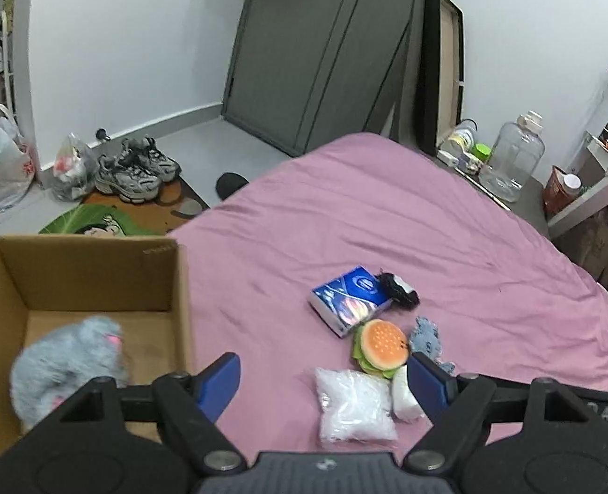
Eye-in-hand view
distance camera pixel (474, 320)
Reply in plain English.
That's 378mm.
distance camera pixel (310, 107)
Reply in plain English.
That's 1350mm.
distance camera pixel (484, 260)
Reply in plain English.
That's 477mm.
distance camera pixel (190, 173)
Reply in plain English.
That's 1236mm.
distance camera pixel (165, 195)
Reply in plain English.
That's 1098mm.
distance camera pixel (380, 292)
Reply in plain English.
That's 352mm.
